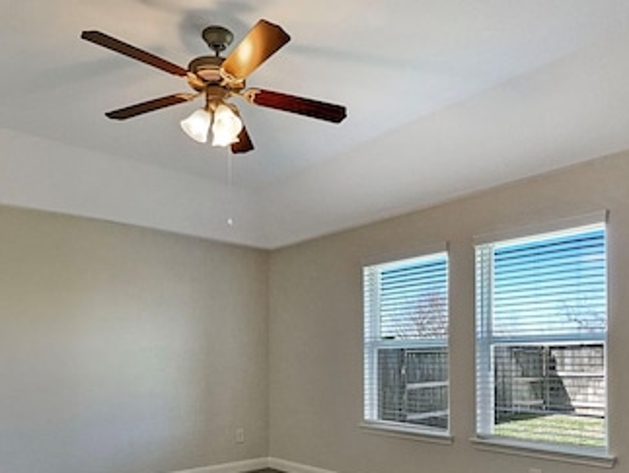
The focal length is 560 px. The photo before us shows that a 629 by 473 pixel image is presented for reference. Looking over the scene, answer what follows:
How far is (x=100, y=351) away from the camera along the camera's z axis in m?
4.73

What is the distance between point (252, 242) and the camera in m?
5.82

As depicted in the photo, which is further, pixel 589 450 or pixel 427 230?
pixel 427 230

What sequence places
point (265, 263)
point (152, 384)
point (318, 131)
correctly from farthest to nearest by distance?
point (265, 263) > point (152, 384) > point (318, 131)

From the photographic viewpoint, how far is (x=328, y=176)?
4721 mm

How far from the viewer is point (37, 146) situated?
13.9 ft

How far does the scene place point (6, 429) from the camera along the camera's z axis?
413 cm

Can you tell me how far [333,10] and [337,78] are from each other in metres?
0.64

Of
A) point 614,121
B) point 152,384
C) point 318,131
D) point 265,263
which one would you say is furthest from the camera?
point 265,263

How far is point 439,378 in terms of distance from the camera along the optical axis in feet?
14.3

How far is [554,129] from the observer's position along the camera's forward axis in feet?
11.3

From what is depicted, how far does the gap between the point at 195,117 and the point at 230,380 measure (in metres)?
3.45

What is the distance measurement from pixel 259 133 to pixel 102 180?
144cm

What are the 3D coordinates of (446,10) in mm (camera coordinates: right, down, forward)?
(597, -1001, 2725)

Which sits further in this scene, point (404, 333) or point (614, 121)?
point (404, 333)

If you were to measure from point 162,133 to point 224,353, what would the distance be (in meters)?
2.41

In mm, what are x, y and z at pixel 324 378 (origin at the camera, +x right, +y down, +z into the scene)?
(89, 1387, 5280)

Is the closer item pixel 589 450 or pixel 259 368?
pixel 589 450

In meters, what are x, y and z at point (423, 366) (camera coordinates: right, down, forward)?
(0.89, 1.09, 4.53)

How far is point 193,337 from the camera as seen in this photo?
211 inches

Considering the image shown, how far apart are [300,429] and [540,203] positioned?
123 inches

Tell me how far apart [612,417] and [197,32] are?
3.14m

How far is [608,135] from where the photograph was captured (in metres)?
3.38
